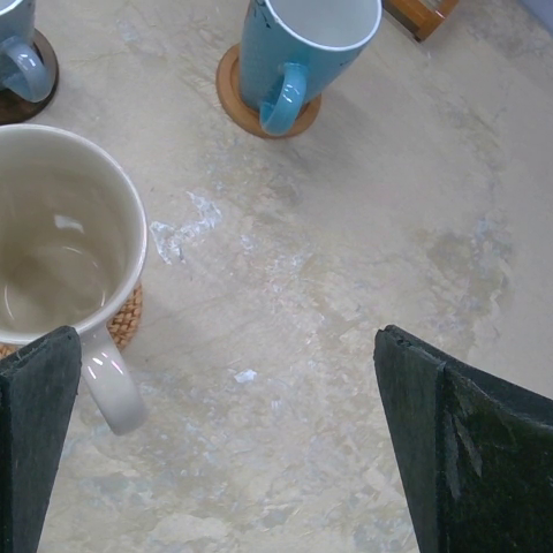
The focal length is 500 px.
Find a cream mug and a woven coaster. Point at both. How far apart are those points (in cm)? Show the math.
Cream mug: pixel (24, 229), depth ≈ 27.9 cm
Woven coaster: pixel (127, 327), depth ≈ 33.6 cm
Difference in the image plane ≈ 7.5 cm
Depth difference = 33.6 − 27.9 = 5.7 cm
Distance = √(difference in the image plane² + depth difference²) = √(7.5² + 5.7²) = 9.4 cm
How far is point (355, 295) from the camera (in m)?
0.395
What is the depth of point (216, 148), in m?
0.389
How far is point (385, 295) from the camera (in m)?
0.402
